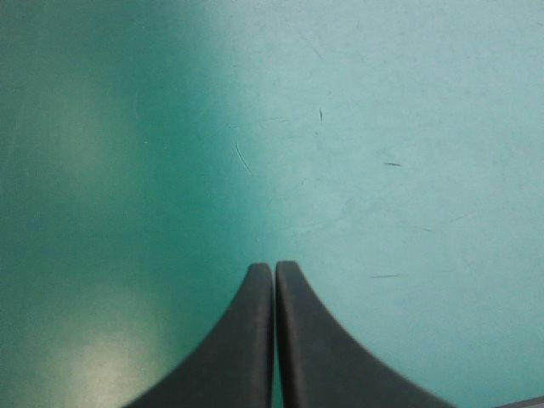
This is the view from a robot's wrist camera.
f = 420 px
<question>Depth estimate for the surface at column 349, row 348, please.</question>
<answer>The surface at column 349, row 348 is at a depth of 2.9 inches.</answer>
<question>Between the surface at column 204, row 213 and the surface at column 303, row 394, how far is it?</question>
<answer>Straight-line distance, the surface at column 303, row 394 to the surface at column 204, row 213: 6.5 inches.</answer>
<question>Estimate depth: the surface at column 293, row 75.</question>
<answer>The surface at column 293, row 75 appears at a camera distance of 9.7 inches.</answer>
